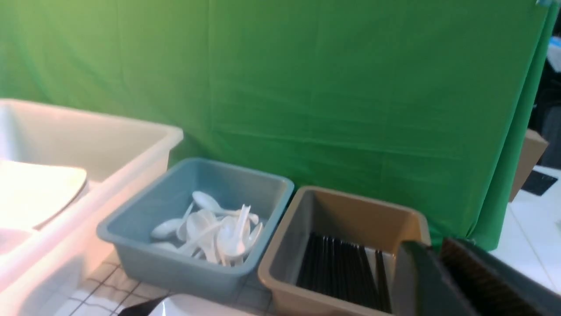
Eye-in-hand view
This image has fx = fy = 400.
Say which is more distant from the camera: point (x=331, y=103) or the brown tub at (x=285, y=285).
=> Point (x=331, y=103).
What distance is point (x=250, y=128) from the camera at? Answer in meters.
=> 0.768 meters.
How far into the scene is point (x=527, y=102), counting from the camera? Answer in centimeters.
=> 61.7 centimeters.
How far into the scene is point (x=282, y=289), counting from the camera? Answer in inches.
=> 19.5 inches.
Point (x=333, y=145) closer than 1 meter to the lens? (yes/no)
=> Yes.
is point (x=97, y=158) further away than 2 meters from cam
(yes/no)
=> No.
